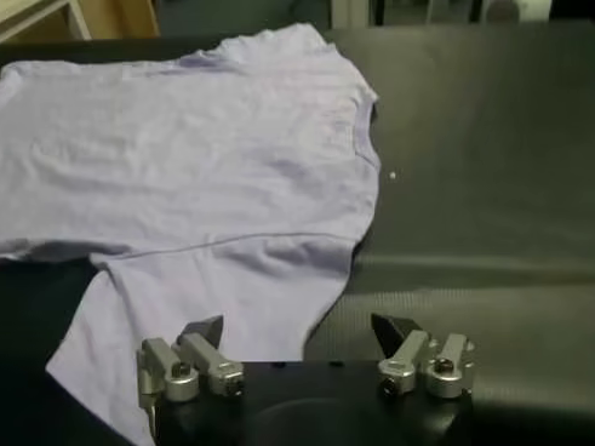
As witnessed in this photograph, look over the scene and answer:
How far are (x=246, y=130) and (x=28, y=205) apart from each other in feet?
0.73

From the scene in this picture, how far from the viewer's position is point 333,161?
1.271 ft

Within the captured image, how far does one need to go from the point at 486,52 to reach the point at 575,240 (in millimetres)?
344

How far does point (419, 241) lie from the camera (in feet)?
1.03

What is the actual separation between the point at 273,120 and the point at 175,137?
10.9cm

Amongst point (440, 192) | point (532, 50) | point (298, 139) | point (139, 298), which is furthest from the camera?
point (532, 50)

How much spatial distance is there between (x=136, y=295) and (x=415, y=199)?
23.8 centimetres

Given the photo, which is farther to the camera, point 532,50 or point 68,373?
point 532,50

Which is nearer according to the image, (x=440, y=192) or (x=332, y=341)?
(x=332, y=341)

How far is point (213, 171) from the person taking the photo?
0.38m

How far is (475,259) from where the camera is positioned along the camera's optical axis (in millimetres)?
299

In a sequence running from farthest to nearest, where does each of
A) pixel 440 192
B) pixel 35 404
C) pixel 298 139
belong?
pixel 298 139
pixel 440 192
pixel 35 404

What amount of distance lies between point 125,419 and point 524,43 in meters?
0.65

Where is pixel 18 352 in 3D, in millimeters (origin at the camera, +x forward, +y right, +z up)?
(258, -189, -87)

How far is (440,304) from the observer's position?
0.895 feet

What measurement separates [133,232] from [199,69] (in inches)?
12.73

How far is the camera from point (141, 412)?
226 millimetres

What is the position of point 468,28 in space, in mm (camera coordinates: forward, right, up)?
(612, 256, 292)

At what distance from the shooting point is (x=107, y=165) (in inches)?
15.51

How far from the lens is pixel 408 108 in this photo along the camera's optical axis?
1.496ft

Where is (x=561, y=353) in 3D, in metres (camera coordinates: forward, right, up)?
(0.246, 0.160, -0.079)

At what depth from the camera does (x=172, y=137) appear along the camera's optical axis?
0.43 m
